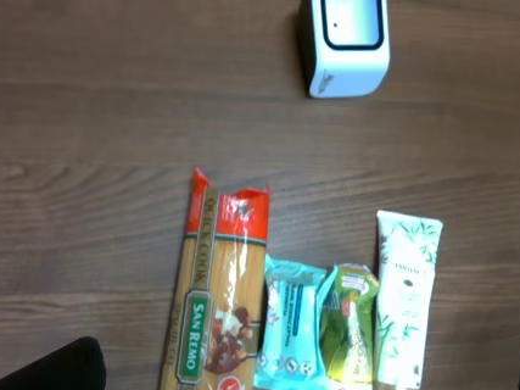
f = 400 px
whats the distance gripper tips -> the tube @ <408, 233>
Answer: 36.8 centimeters
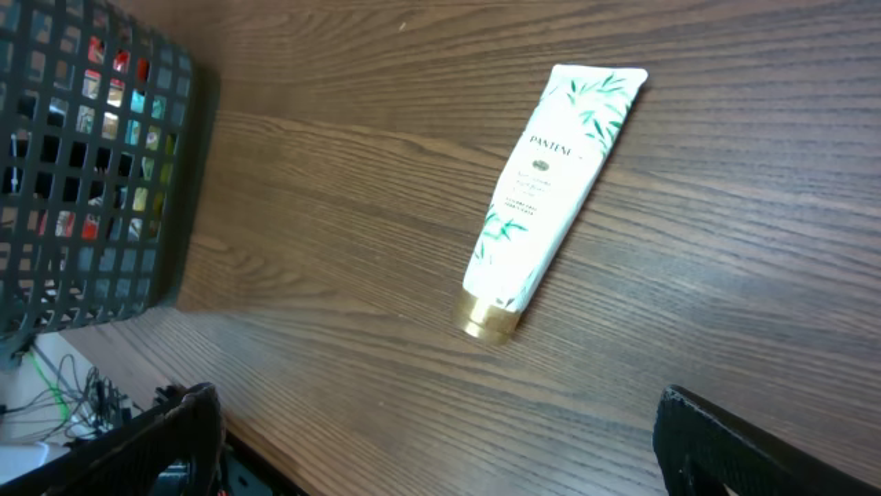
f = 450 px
whats the distance gripper tips -> the tube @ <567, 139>
Answer: 26.0 centimeters
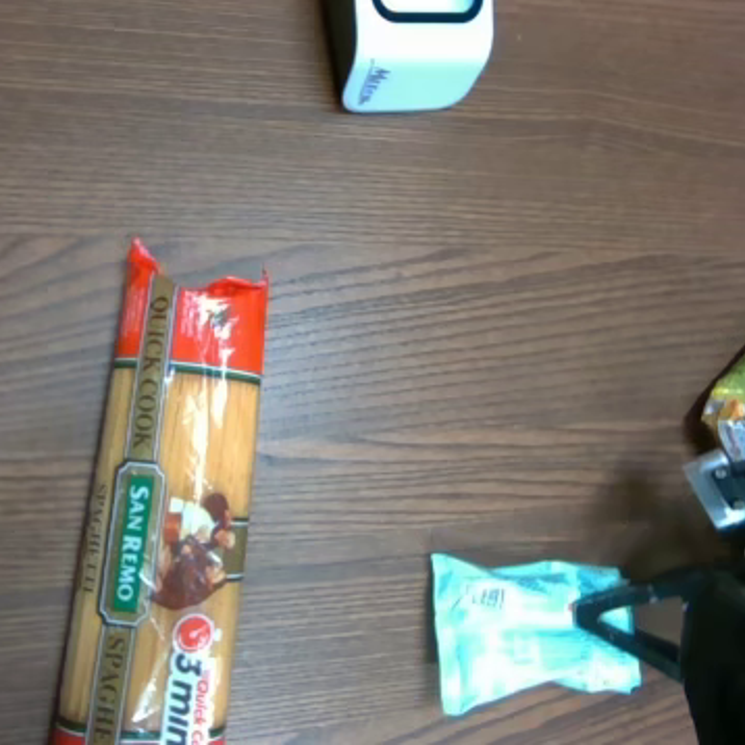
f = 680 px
whats the distance gripper tips -> the spaghetti packet @ <150, 648>
Answer: 26.6 centimeters
